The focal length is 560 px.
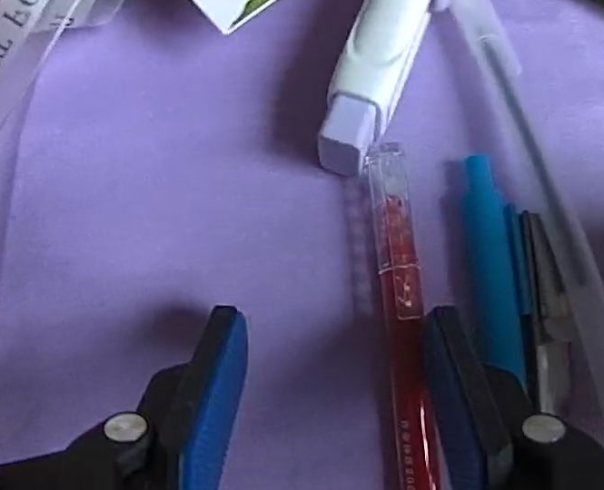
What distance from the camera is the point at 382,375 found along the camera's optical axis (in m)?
0.13

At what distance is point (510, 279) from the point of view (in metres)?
0.13

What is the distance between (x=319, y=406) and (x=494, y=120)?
91mm

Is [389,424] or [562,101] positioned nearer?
[389,424]

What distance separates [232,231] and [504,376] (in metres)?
0.08

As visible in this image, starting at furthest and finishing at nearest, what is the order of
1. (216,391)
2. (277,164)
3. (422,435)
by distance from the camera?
1. (277,164)
2. (422,435)
3. (216,391)

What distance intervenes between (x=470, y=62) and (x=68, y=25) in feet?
0.40

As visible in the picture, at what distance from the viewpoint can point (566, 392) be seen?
0.419ft

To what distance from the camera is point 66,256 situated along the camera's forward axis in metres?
0.14

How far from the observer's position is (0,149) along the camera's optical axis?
14.9 centimetres

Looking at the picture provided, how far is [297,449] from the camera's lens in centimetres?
12.8

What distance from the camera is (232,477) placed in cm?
12.7

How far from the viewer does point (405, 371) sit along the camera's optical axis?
0.13m

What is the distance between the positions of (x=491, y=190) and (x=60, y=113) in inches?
4.86

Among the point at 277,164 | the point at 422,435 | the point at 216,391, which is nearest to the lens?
the point at 216,391

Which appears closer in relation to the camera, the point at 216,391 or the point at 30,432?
the point at 216,391

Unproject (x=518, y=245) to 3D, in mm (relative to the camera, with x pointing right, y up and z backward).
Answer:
(53, -1, -131)

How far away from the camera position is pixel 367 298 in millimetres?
137

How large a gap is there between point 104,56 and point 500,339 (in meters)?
0.14

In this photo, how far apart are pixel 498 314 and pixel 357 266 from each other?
37 mm

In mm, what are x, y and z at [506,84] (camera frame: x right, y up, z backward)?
(60, 46, -151)

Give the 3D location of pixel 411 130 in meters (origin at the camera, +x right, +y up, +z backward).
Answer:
(0.030, 0.031, -0.148)
